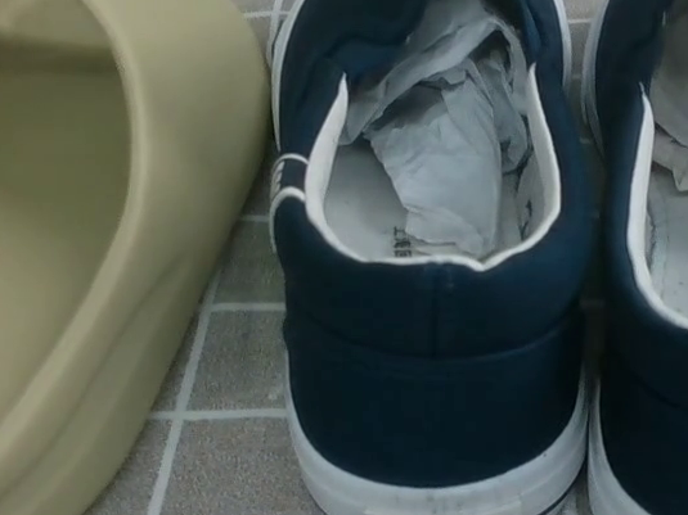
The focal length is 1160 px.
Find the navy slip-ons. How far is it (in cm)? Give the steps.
Pixel: (434, 370)
Endpoints: (274, 244), (593, 212)
Span in pixels = sqrt((593 - 274)^2 + (244 - 212)^2) = 321 px
Actual span ≈ 6.9 cm
Distance from the camera = focal length * actual span / span in pixels = 1160 * 6.9 / 321 = 24.9 cm
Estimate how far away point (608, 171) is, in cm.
27.4
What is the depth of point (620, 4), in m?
0.316
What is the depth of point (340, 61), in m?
0.281
